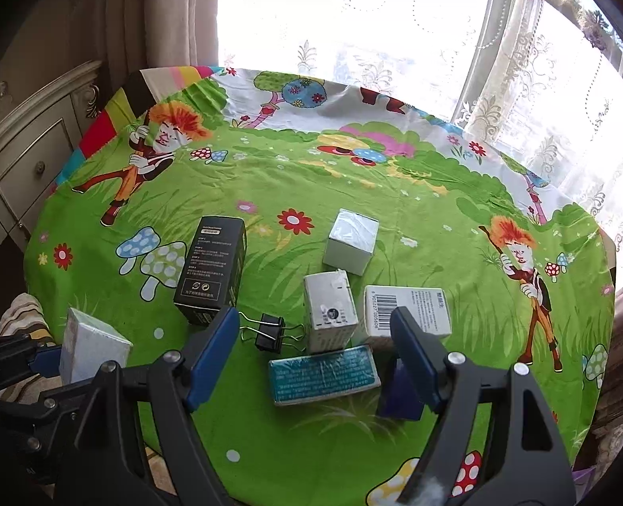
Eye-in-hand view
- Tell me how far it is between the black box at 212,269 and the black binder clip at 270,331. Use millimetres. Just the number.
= 60
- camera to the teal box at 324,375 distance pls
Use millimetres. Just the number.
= 141
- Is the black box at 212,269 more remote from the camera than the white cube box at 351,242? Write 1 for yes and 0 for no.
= 0
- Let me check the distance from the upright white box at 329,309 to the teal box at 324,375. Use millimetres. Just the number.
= 53
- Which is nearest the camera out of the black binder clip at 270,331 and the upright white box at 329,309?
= upright white box
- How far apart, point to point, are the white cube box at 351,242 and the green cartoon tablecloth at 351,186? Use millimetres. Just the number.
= 132
